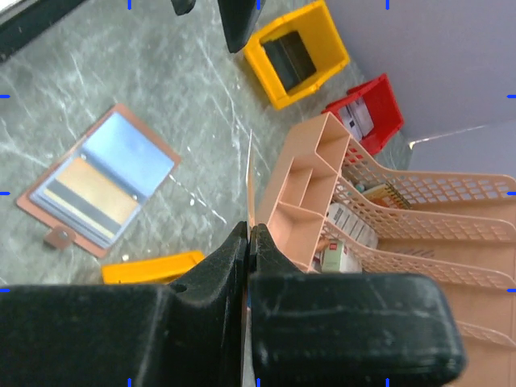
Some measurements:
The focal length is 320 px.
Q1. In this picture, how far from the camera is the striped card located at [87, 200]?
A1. 348 mm

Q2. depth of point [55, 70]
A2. 354 mm

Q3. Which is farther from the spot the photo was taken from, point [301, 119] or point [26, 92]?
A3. Point [301, 119]

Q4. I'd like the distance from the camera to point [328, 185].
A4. 511 mm

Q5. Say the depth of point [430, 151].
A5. 831 mm

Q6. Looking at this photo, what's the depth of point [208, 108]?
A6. 475 mm

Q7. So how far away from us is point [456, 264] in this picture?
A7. 462 mm

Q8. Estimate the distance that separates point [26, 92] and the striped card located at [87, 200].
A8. 130 mm

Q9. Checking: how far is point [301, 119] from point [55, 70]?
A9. 393 mm

